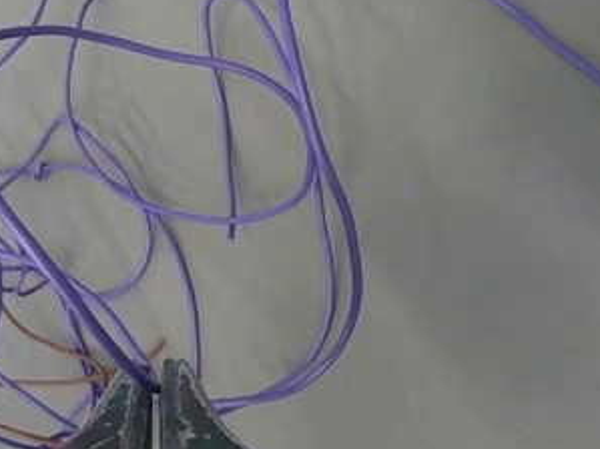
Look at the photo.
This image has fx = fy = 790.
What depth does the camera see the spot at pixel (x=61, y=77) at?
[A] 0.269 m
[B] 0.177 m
[A]

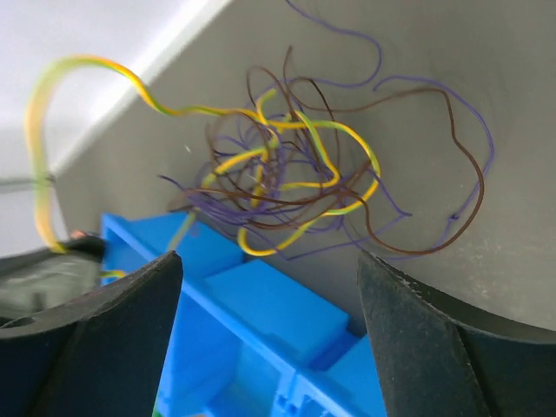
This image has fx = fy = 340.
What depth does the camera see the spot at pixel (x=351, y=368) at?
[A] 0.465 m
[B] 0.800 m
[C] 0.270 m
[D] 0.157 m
[C]

